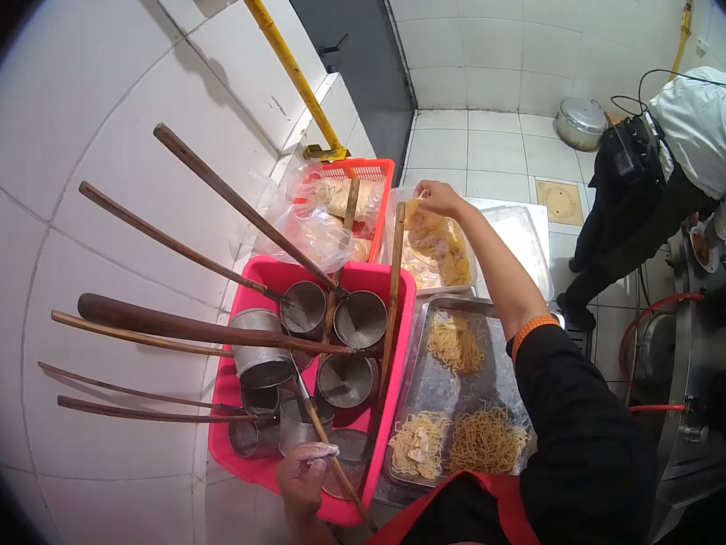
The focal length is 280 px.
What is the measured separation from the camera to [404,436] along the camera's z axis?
44.4cm

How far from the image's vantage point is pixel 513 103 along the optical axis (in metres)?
1.47

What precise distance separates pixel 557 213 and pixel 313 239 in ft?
4.70

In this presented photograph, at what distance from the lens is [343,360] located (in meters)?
0.54

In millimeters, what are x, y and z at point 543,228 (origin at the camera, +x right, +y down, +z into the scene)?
(395, -97, 518)

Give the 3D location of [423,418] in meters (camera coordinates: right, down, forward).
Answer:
(0.111, 0.274, 0.465)

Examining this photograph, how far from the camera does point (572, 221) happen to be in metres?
1.19

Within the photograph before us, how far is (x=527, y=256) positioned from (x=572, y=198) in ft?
3.87

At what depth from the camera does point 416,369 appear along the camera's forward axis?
0.50 meters

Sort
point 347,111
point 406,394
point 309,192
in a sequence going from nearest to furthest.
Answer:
point 406,394, point 309,192, point 347,111

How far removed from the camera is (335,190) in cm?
63.1

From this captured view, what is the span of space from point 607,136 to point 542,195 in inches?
38.34

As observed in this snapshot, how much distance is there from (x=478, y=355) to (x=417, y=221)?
303 mm

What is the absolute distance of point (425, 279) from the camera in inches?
21.97

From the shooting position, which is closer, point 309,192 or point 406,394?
point 406,394

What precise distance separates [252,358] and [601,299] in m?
1.49

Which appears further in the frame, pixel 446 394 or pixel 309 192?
pixel 309 192

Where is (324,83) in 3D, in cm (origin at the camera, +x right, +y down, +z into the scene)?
(-12.4, -56.8, 70.3)

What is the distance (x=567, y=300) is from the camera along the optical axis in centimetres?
103.5

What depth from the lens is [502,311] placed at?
36.0cm

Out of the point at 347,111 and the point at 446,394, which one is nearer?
the point at 446,394

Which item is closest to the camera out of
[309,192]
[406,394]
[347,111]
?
[406,394]

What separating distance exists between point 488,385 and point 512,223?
34.7 centimetres
